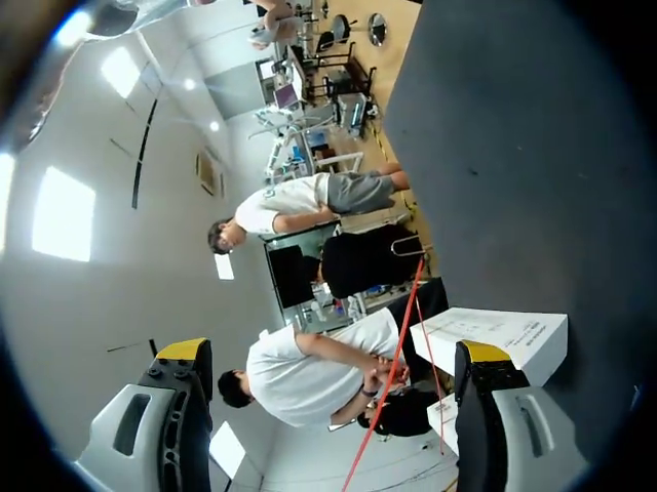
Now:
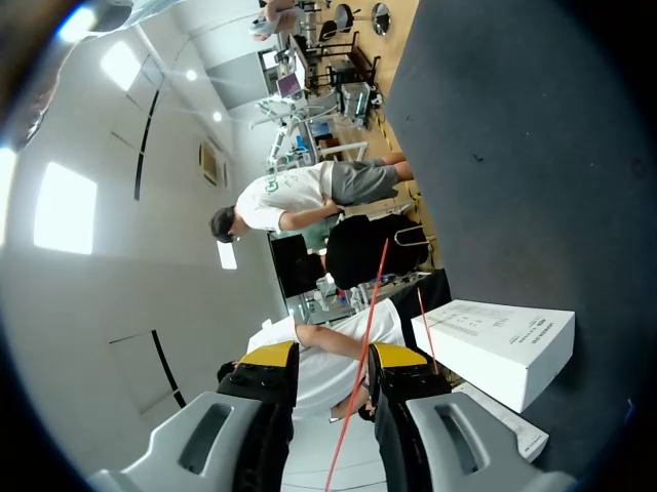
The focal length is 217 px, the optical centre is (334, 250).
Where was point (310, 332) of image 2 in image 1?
[309, 341]
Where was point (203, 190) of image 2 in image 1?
[200, 200]
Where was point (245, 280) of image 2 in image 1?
[242, 291]
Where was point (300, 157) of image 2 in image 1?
[296, 167]
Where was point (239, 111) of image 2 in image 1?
[237, 121]
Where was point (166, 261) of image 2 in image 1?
[164, 271]
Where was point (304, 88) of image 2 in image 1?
[301, 99]
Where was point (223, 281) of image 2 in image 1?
[220, 292]
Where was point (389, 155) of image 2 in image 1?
[385, 165]
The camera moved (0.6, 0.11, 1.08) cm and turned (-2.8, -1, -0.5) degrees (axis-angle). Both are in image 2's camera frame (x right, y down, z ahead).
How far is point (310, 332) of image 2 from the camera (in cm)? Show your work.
In image 1: (309, 341)
Lens distortion: too large to triangulate
Depth ~ 70.6 cm
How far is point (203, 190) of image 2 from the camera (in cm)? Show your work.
In image 1: (200, 200)
Lens distortion: too large to triangulate
Depth ~ 292.5 cm
